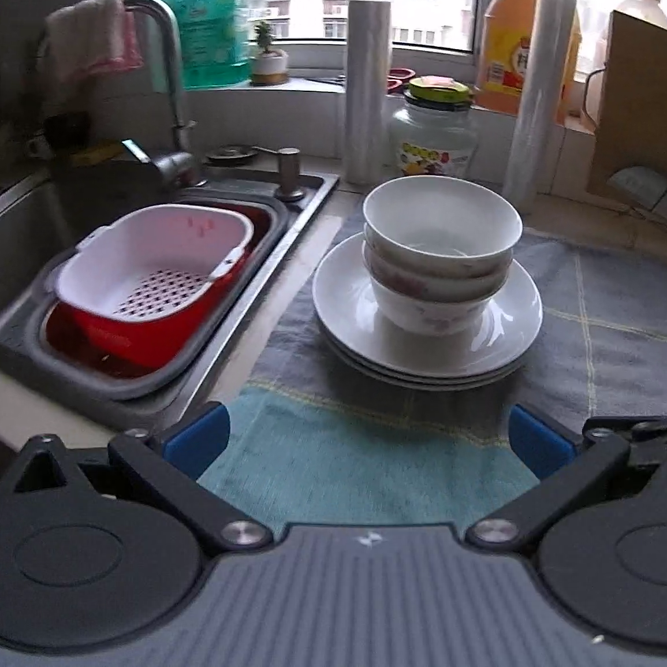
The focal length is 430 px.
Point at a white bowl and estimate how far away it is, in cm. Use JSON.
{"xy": [424, 287], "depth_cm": 28.9}
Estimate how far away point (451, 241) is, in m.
0.349
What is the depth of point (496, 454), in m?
0.290
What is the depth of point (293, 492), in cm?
26.1
